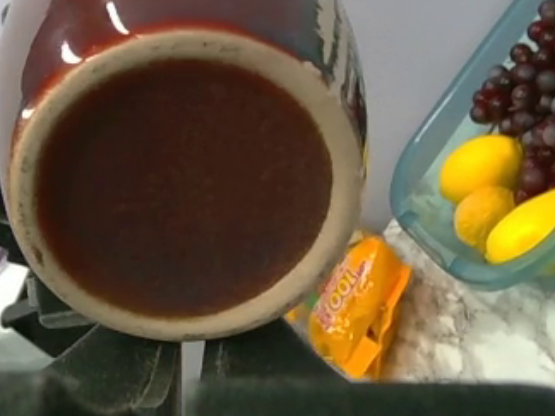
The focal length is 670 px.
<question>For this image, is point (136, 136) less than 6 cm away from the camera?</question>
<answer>Nope</answer>
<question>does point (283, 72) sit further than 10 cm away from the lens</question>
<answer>Nope</answer>
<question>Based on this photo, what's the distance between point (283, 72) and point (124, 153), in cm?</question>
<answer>2.2 cm</answer>
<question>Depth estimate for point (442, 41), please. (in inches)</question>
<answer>31.3 in</answer>
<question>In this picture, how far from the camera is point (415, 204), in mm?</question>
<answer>674 mm</answer>
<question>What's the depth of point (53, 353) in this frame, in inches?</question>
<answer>13.9 in</answer>
